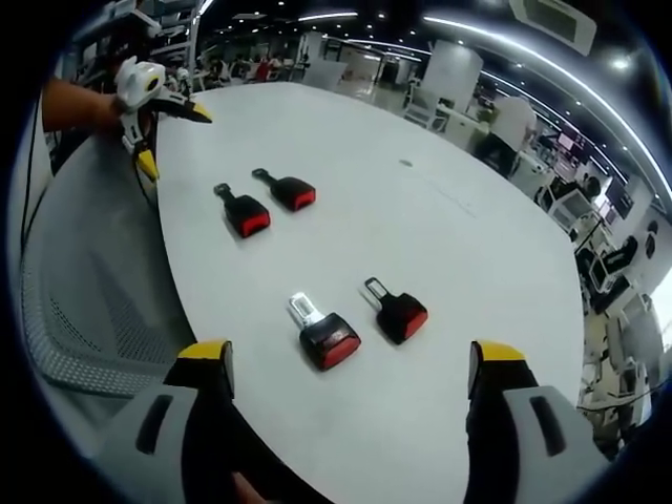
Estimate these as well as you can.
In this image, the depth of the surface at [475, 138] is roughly 234.0 cm.
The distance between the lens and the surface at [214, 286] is 25.4 cm.
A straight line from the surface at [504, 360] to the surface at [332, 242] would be 30.9 cm long.
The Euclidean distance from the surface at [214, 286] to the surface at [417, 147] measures 89.2 cm.
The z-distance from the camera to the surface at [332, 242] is 35.8 cm.
